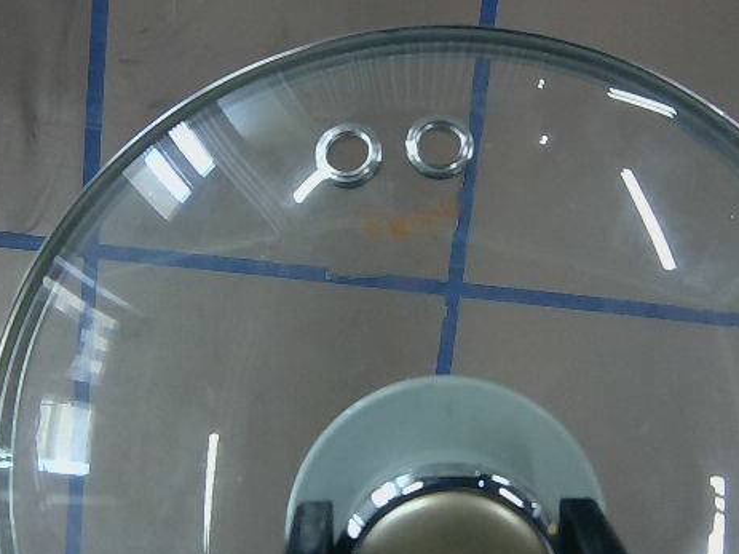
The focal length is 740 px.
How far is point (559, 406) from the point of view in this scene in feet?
1.609

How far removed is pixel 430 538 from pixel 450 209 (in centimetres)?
28.7

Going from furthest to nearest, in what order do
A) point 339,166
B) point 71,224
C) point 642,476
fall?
point 642,476, point 339,166, point 71,224

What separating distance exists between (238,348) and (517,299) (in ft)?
0.601

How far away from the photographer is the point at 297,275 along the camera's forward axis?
448 millimetres

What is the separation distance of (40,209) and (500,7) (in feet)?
1.030

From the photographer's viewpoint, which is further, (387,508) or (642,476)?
(642,476)

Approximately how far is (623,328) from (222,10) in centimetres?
32.0

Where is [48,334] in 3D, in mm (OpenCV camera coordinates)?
(-87, 16, 204)

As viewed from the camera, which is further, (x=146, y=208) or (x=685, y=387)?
(x=685, y=387)

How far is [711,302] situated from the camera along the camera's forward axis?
425 mm

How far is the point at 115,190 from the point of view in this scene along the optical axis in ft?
0.651

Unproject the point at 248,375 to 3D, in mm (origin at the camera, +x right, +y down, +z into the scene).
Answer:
(-68, 55, 417)

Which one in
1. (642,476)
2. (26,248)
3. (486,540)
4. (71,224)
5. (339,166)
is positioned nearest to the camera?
(486,540)

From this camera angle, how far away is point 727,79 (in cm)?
45.3

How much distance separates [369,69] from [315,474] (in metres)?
0.108

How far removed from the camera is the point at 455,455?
153 millimetres

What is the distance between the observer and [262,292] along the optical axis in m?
0.435

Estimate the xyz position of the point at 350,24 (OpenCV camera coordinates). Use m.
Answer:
(-0.012, -0.155, 0.451)

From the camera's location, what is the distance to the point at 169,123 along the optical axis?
0.641 ft

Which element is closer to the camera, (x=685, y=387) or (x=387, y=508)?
(x=387, y=508)

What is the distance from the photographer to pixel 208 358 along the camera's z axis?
0.403 m

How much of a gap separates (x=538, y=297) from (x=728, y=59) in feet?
0.624
